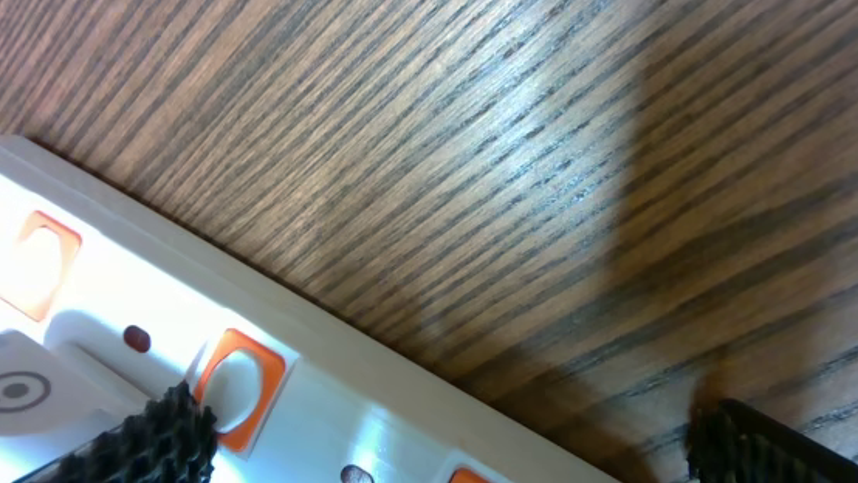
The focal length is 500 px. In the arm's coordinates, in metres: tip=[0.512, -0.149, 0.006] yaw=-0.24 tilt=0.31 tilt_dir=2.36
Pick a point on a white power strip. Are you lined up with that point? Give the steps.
White power strip: pixel (358, 441)
Spot straight below the gripper: (465, 422)
Offset right in the image ≈ -0.020 m
Offset up in the image ≈ -0.003 m
Image right, in the arm's axes = (cos(yaw), sin(yaw)) = (cos(-0.24), sin(-0.24)) = (0.971, -0.238)
Image up, in the arm's axes = (-sin(yaw), cos(yaw)) = (0.238, 0.971)
Move = offset right × image right + offset up × image up = -0.020 × (0.971, -0.238) + (-0.003) × (0.238, 0.971) = (-0.020, 0.002) m
Goal = tip + move = (0.512, -0.149) + (-0.020, 0.002) = (0.492, -0.147) m
Distance to move = √((-0.020)² + 0.002²) = 0.02010 m
Lined up (within 0.02 m)? 0.02010 ≥ 0.02, so no
